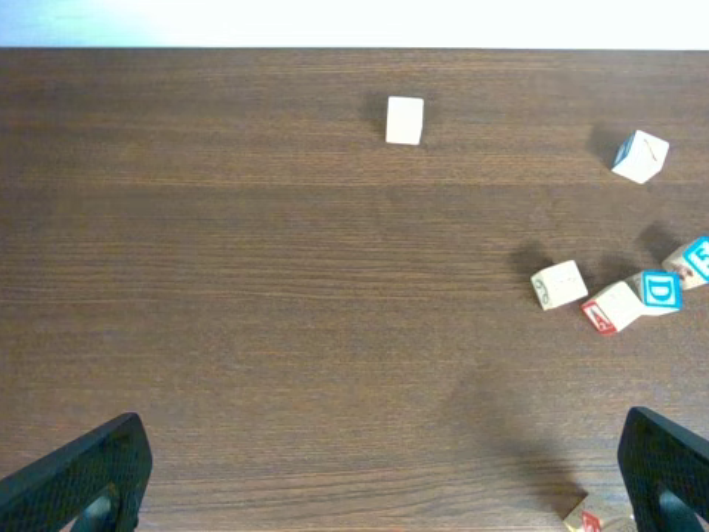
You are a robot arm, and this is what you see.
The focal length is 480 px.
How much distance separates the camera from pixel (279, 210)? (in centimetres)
Depth: 43.0 centimetres.
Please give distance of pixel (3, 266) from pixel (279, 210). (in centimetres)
The distance is about 23.7 centimetres.
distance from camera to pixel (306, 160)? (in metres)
It's 0.443 metres away.
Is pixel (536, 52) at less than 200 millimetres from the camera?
No
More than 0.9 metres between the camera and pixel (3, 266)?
No
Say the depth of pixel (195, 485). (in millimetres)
It's about 373 millimetres away.
